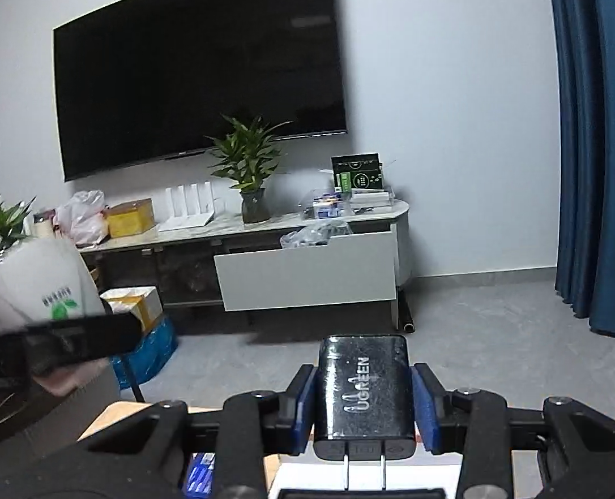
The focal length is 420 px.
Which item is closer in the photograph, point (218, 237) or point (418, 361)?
point (418, 361)

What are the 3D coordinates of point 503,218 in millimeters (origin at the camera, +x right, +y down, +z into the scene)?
(866, -147, 1737)

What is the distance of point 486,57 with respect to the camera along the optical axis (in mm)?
1534

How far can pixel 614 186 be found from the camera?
1127 millimetres

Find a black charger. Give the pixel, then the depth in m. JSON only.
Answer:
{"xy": [363, 395], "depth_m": 0.123}

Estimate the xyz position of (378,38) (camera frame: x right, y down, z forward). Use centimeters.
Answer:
(27.3, -89.1, 160.4)

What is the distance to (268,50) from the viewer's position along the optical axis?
1.622 meters

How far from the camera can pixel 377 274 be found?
1.403 m

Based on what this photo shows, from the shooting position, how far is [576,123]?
4.432 feet

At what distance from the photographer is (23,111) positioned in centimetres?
194.2

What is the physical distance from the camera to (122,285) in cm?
168.5

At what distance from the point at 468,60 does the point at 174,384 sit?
170.9cm

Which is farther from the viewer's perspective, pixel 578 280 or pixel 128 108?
pixel 128 108

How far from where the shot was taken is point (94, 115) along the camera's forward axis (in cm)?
180.7

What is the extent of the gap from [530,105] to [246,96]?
3.966ft

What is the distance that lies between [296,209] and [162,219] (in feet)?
2.140

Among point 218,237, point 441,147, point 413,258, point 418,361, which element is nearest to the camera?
point 418,361

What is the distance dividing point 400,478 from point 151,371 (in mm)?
1271
